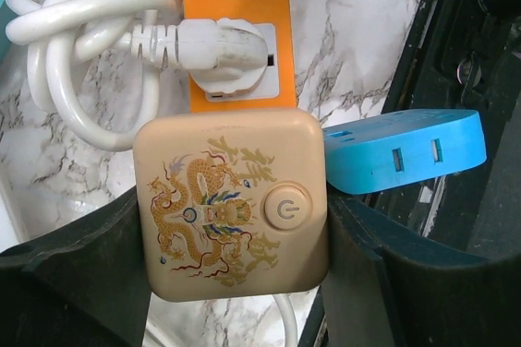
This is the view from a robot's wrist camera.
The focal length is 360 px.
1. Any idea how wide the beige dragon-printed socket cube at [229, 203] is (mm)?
Maybe 54 millimeters.
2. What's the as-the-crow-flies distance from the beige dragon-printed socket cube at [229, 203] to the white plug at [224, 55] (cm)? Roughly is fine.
Straight line: 6 centimeters.
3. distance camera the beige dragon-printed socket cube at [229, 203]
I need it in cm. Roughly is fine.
Roughly 10 centimeters.
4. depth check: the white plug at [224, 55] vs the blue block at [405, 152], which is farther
The white plug is the farther one.
